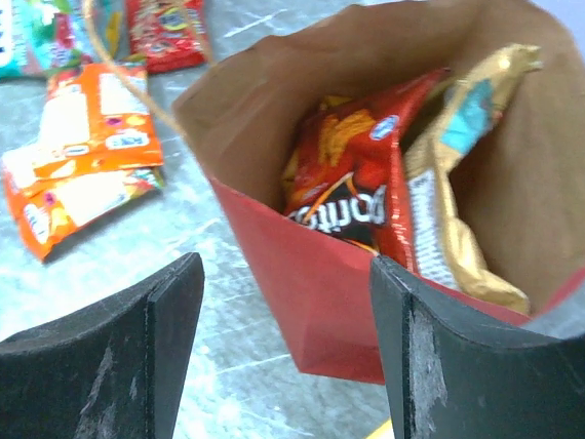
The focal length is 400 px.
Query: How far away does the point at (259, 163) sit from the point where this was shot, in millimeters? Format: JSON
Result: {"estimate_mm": 406}
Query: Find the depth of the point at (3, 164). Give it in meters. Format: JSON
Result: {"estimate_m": 0.457}
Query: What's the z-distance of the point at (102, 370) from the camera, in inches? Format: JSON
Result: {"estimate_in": 3.0}
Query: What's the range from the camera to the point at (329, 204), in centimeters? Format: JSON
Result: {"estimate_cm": 34.9}
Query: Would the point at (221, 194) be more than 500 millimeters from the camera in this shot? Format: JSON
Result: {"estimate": false}
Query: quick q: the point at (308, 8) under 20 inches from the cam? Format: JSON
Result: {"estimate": false}
